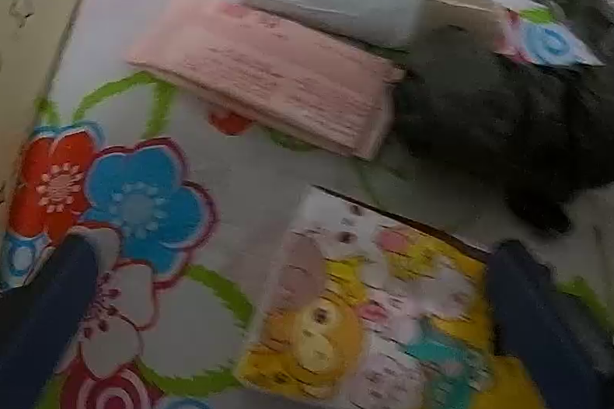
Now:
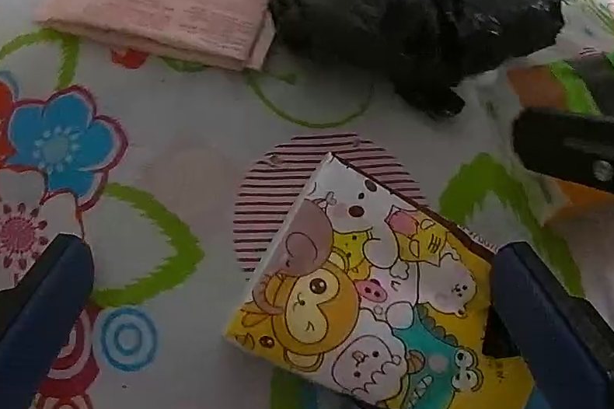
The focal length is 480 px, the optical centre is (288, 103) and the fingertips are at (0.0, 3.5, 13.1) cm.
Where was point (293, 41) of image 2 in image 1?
[412, 142]
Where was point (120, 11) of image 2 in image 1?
[222, 69]
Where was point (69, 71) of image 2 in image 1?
[160, 120]
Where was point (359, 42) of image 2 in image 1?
[483, 158]
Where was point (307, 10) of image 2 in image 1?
[435, 120]
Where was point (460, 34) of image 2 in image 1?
[582, 148]
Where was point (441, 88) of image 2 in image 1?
[550, 201]
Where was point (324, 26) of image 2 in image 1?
[450, 139]
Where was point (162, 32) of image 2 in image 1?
[267, 102]
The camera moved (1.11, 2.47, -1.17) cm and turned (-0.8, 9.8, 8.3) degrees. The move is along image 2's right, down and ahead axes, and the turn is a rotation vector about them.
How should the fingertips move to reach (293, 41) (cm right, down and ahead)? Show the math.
Same point in image 1: (412, 142)
Lens distortion: small
With the camera's turn undone = (412, 142) rotated by (0.8, -9.8, -8.3) degrees = (331, 122)
Shift in y = 122 - 41 = 81 px
Pixels from centre = 122 - 103 = 19 px
Depth = (focal length * move down - pixels from centre * move ahead) / shift = (480 * 2.47 - 19 * (-1.17)) / 81 = (1185.6 - (-22.23)) / 81 = 1207.83 / 81 = 14.9 cm
Right of the camera = (x - centre x) * depth / focal length = (293 - 288) * 14.9 / 480 = 0.2 cm
Down from the camera = (y - centre y) * depth / focal length = (41 - 103) * 14.9 / 480 = -1.9 cm
From the fingertips = (right, down, depth) - fingertips = (0.2, -1.9, 14.9) - (0.0, 3.5, 13.1) = (0.2, -5.4, 1.8) cm
Would the fingertips close on that exact spot? no
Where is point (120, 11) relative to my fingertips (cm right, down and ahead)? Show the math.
Same point in image 1: (222, 69)
Lens distortion: too large to triangulate
Depth by eye ~ 16.2 cm
Right of the camera ~ -6.0 cm
Down from the camera ~ -3.3 cm
From the fingertips = (right, down, depth) - fingertips = (-6.0, -3.3, 16.2) - (0.0, 3.5, 13.1) = (-6.0, -6.8, 3.1) cm
Would the fingertips close on that exact spot? no
